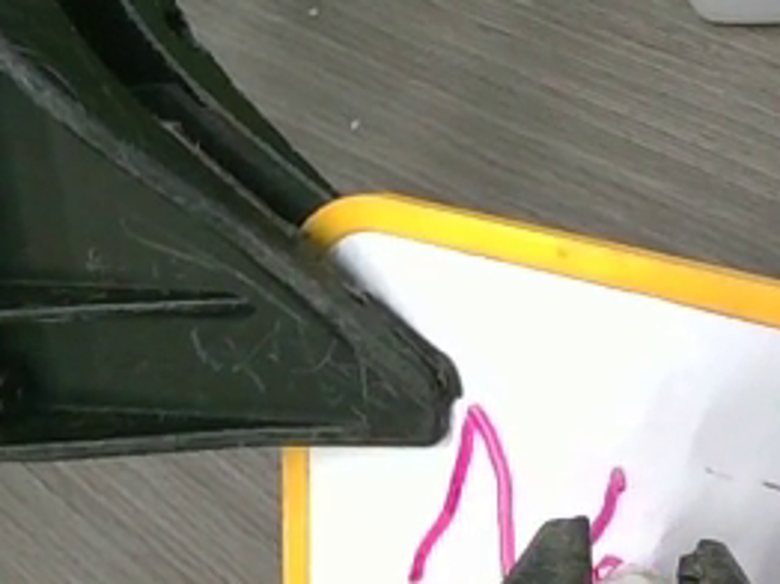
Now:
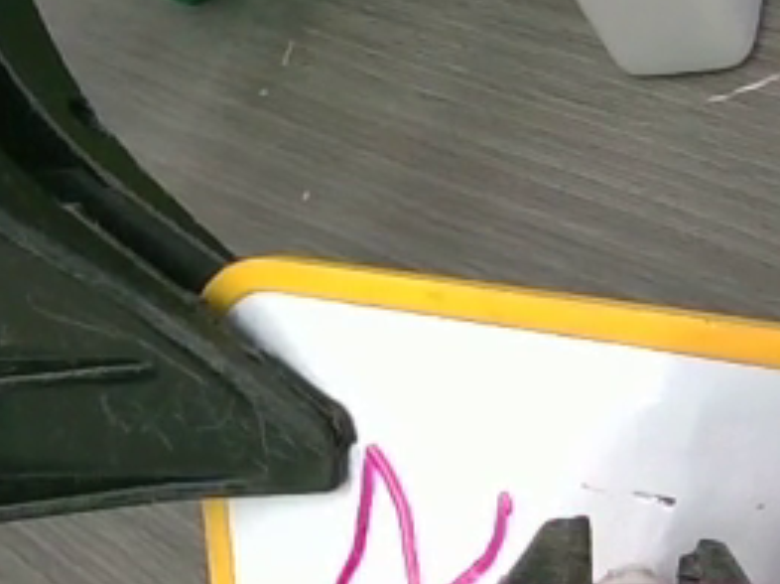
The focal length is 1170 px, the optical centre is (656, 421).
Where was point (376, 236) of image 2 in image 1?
[427, 173]
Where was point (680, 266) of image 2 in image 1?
[749, 228]
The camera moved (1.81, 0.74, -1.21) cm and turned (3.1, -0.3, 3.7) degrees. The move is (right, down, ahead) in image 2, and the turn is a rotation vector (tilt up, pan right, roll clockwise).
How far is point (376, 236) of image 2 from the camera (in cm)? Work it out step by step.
In image 1: (427, 173)
Lens distortion: small
Corrected for the turn = (427, 173) rotated by (-3.1, 0.3, -3.7) degrees = (422, 254)
Parallax in x = 422 - 376 = 46 px
Pixels from centre = 422 - 656 = -234 px
Depth = (focal length * move right - pixels from centre * move ahead) / parallax = (1170 * 1.81 - (-234) * (-1.21)) / 46 = (2117.7 - 283.14) / 46 = 1834.56 / 46 = 39.9 cm
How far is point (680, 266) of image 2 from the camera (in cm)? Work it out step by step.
In image 1: (749, 228)
Lens distortion: small
Corrected for the turn = (749, 228) rotated by (-3.1, 0.3, -3.7) degrees = (744, 287)
Parallax in x = 744 - 680 = 64 px
Pixels from centre = 744 - 656 = 88 px
Depth = (focal length * move right - pixels from centre * move ahead) / parallax = (1170 * 1.81 - 88 * (-1.21)) / 64 = (2117.7 - (-106.48)) / 64 = 2224.18 / 64 = 34.8 cm
